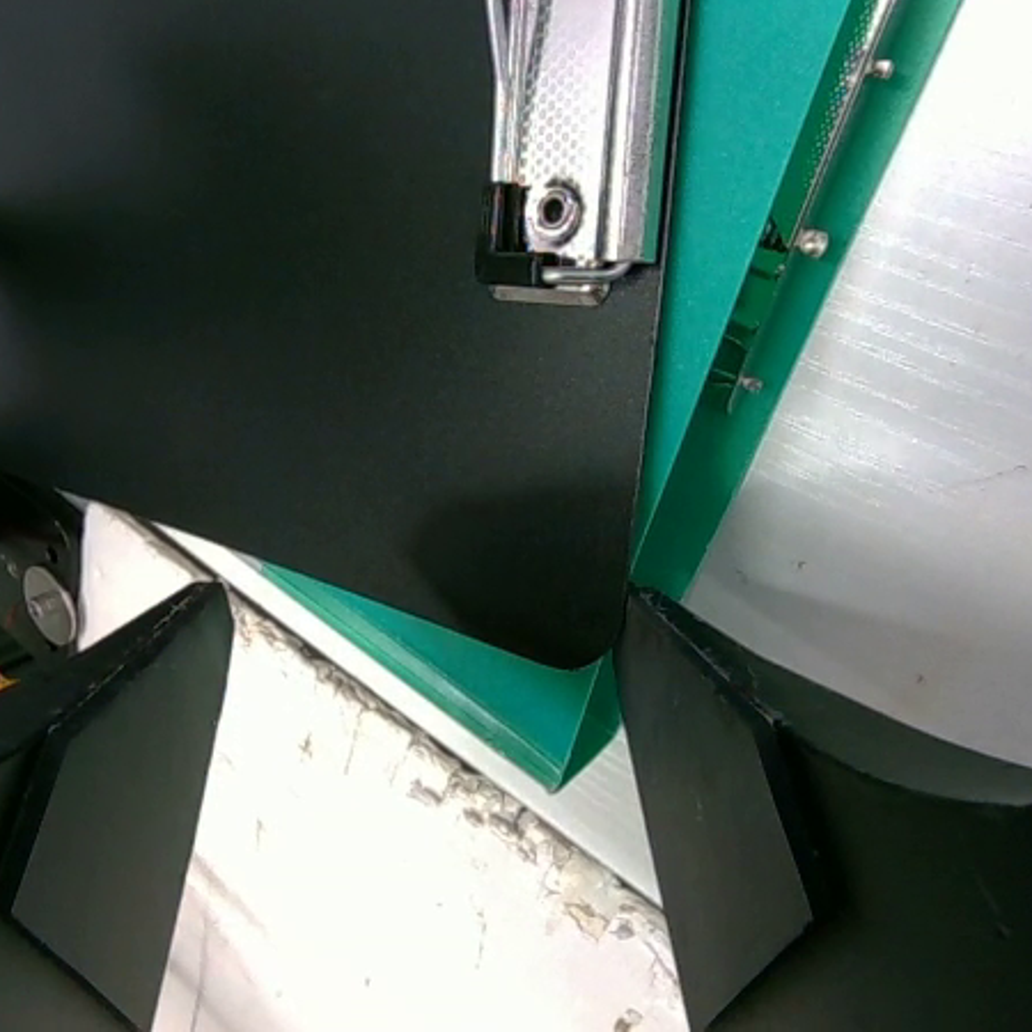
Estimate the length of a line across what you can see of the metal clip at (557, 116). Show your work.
True size ≈ 2.8 cm
Opposite edges: (495, 115), (671, 119)
Apparent size = √((671 - 495)² + (119 - 115)²) = 176 px
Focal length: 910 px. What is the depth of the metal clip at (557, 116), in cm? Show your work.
Depth = focal length × true size / apparent size = 910 × 2.8 / 176 = 14.5 cm
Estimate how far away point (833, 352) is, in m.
0.142
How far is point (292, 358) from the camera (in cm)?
19.9
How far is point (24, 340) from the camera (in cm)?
27.2
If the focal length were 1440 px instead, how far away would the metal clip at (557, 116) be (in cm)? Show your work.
Depth = focal length × true size / apparent size = 1440 × 2.8 / 176 = 22.9 cm
